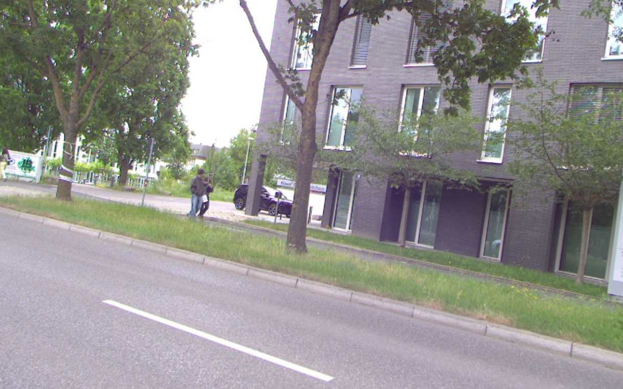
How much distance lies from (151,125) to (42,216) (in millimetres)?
26557

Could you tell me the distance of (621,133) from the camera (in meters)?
12.8

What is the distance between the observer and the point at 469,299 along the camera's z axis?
7.67 metres

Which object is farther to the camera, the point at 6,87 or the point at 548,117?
the point at 6,87

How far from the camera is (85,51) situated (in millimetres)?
17226

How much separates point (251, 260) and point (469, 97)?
555 cm

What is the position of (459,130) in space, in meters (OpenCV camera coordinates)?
(4.79, -2.00, 16.27)

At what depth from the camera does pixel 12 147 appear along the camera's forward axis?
2856cm

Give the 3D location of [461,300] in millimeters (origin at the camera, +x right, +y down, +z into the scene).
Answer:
(2197, 1488, 7360)

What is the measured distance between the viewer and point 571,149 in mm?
14296

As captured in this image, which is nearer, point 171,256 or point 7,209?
point 171,256

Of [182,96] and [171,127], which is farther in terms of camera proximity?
[182,96]

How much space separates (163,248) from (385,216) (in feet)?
39.4

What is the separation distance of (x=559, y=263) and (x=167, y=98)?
2476 cm

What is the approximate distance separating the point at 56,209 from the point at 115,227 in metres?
3.11

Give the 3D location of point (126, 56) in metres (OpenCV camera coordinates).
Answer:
(-6.06, -4.36, 16.71)

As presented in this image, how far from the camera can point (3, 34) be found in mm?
14417

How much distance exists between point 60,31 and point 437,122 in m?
12.3

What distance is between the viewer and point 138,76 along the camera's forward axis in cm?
1764

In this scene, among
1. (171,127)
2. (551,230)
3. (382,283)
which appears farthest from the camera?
(171,127)

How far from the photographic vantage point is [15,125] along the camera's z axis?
28446 millimetres

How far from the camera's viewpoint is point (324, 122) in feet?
73.3

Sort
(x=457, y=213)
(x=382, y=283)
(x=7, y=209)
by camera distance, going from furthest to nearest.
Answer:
(x=457, y=213), (x=7, y=209), (x=382, y=283)
